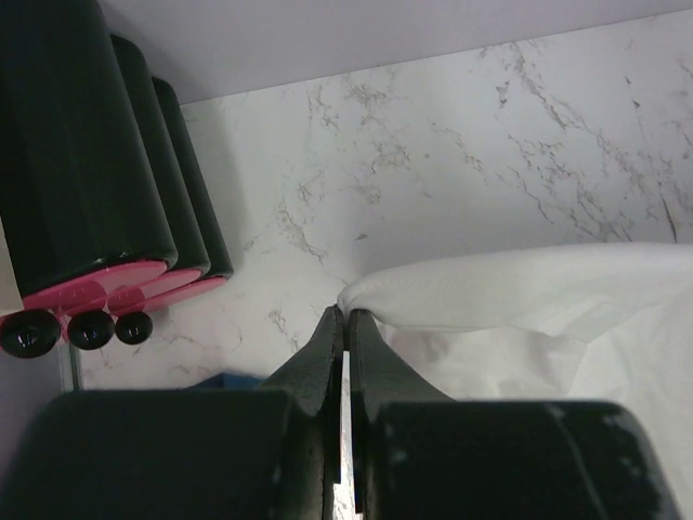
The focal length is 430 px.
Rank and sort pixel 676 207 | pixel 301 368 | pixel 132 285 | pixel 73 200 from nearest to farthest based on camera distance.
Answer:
pixel 301 368, pixel 73 200, pixel 132 285, pixel 676 207

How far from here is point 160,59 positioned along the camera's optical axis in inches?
14.29

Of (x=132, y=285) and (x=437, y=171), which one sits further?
(x=437, y=171)

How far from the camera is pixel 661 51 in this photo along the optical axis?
1.397ft

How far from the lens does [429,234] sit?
411mm

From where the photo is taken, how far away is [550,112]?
16.61 inches

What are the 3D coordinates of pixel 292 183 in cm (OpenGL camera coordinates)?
(-5.9, 7.7, -42.1)

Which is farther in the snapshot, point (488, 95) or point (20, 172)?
point (488, 95)

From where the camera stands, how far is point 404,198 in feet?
1.363

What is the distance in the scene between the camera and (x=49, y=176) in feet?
0.779

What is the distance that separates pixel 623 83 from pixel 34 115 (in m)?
0.500

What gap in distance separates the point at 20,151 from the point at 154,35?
0.155m

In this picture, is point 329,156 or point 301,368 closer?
point 301,368

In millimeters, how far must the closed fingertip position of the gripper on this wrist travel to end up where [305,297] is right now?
261

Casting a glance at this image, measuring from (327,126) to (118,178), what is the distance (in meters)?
0.228

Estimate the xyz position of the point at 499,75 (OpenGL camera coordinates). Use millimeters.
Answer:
(149, 189, -428)

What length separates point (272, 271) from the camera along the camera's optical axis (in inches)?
16.17

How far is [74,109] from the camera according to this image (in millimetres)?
247

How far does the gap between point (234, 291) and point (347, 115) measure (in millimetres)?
208

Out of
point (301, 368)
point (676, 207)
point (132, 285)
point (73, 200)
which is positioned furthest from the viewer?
point (676, 207)

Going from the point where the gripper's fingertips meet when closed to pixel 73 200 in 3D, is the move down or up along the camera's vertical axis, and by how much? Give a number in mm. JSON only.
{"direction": "up", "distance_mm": 53}

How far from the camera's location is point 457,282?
143mm

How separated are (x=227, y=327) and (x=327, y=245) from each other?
123 millimetres

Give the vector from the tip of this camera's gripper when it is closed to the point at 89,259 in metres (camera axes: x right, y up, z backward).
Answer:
(-0.143, 0.020, -0.082)

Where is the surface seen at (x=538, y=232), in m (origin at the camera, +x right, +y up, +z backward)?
(0.179, 0.028, -0.407)

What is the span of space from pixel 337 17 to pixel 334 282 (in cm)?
23.0

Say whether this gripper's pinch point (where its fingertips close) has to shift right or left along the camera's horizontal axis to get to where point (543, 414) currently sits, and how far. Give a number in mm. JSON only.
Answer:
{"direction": "right", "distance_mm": 17}
